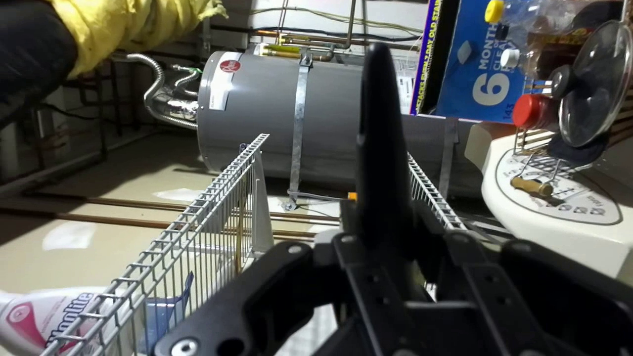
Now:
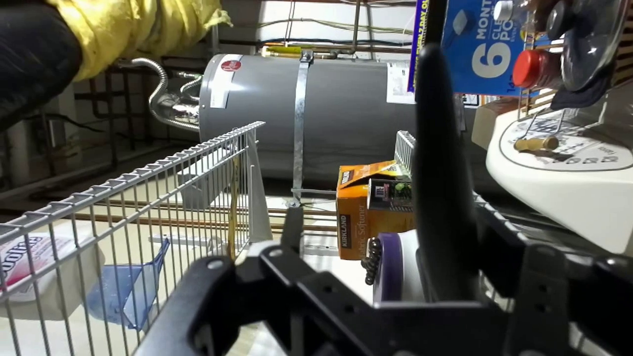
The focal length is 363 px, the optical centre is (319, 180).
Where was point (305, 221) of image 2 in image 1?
[303, 227]
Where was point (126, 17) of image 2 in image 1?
[122, 11]
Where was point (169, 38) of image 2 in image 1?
[163, 30]
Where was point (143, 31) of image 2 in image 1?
[137, 24]
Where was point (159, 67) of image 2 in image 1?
[154, 63]
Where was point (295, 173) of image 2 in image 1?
[293, 176]
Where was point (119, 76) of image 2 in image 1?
[107, 62]
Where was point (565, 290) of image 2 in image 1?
on the gripper
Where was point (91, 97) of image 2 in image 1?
[79, 85]
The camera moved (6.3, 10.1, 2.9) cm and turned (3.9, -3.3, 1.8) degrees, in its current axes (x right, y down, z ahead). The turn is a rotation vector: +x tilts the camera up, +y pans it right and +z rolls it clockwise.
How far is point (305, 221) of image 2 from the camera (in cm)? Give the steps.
Same point in image 1: (303, 227)
Lens distortion: small
With the camera's turn undone = (303, 227) rotated by (-3.9, 3.3, -1.8) degrees = (326, 252)
Parallax in y = 252 - 221 = 31 px
Pixels from centre = 252 - 180 = 72 px
Depth = (focal length × move down - pixels from centre × move ahead) / parallax = (363 × 10.1 - 72 × 2.9) / 31 = (3666.3 - 208.8) / 31 = 3457.5 / 31 = 111.5 cm
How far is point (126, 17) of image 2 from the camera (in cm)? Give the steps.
Same point in image 1: (122, 11)
Lens distortion: small
With the camera's turn undone = (122, 11) rotated by (-3.9, 3.3, -1.8) degrees = (149, 50)
Parallax in y = 50 - 17 = 33 px
Pixels from centre = 50 - 180 = -130 px
Depth = (focal length × move down - pixels from centre × move ahead) / parallax = (363 × 10.1 - (-130) × 2.9) / 33 = (3666.3 - (-377)) / 33 = 4043.3 / 33 = 122.5 cm
